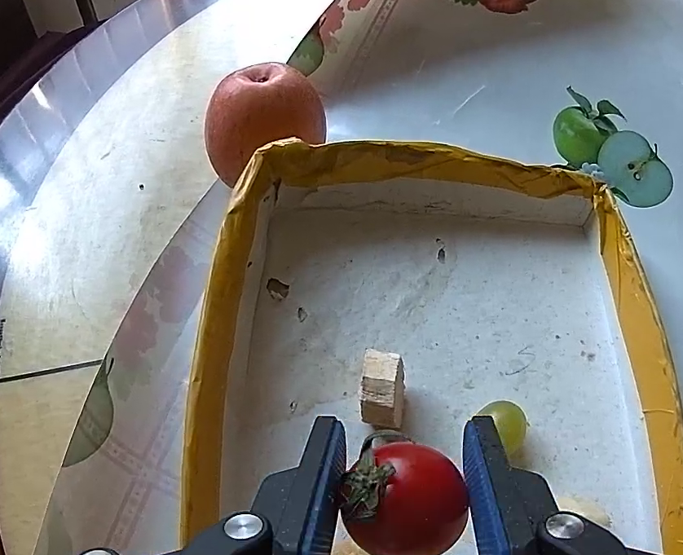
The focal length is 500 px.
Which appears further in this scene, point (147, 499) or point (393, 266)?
point (393, 266)

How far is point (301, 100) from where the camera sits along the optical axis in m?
0.25

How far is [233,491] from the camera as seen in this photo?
7.44 inches

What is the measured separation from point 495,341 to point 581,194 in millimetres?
95

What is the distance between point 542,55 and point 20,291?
1.318 feet

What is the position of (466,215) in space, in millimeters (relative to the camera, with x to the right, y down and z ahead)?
(68, -34, 267)

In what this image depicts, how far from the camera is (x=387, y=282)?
0.811 ft

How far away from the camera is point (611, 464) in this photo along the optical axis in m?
0.20

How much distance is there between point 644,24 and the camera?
1.090ft

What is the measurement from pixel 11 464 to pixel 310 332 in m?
0.20

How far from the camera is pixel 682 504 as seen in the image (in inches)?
6.05

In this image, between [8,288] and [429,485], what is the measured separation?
318mm

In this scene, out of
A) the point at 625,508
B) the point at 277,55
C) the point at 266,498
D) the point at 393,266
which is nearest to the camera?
the point at 266,498

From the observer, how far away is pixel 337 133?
0.31 m

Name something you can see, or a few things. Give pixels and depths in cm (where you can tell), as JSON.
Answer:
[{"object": "yellow-rimmed white tray", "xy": [640, 288], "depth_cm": 20.6}, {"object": "green stem", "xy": [366, 487], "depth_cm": 10.0}, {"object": "pale cube", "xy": [383, 389], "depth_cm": 19.0}, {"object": "green grape", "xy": [505, 425]}, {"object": "large apple", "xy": [265, 117], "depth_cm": 24.2}]

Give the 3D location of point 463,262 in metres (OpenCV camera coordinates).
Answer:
(0.062, -0.008, 0.253)

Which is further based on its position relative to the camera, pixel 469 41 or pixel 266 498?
pixel 469 41

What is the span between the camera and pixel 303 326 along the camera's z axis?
0.23 metres
